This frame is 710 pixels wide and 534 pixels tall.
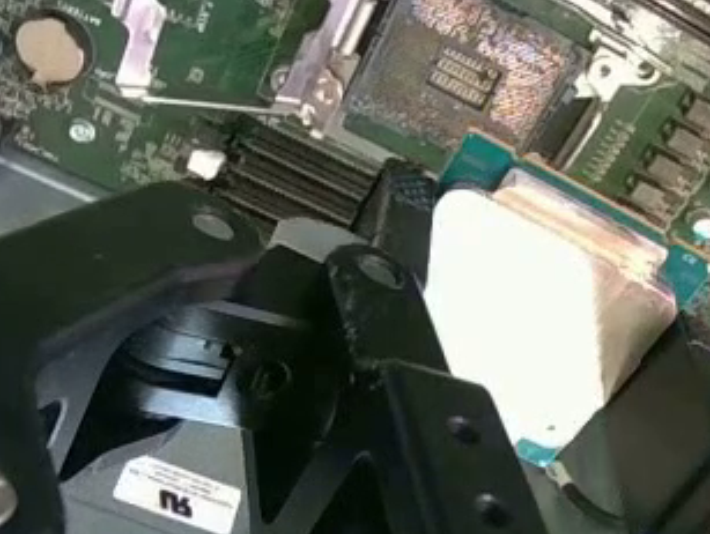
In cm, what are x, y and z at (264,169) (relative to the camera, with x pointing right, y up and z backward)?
(-2.8, 3.1, -30.6)

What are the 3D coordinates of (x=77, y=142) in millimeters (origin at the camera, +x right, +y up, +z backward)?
(-88, 40, -313)

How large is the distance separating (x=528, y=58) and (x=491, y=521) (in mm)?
217

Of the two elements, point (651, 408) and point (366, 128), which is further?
point (366, 128)

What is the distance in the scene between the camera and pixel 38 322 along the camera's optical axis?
0.08 metres

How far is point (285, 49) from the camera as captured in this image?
0.29 m

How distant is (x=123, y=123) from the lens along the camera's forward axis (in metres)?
0.31

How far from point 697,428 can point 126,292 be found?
80mm

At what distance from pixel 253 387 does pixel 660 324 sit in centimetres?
6.8

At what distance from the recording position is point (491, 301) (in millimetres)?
141

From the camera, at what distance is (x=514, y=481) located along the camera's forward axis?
8.0cm

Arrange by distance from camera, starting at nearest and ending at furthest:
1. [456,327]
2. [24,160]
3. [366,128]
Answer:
[456,327] → [366,128] → [24,160]

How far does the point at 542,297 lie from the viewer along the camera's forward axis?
14.0 centimetres

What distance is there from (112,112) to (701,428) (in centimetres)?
23.2

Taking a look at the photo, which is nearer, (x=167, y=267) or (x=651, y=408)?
(x=167, y=267)

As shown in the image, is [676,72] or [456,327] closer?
[456,327]

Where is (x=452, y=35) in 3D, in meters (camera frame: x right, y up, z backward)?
(0.029, 0.068, -0.273)

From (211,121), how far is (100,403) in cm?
20.8

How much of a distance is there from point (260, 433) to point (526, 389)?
0.185 feet

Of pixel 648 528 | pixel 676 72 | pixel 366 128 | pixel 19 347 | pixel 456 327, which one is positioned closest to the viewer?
pixel 19 347

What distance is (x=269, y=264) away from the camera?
0.372 ft

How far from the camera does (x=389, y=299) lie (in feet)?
0.35

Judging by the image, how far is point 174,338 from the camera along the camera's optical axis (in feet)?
0.34
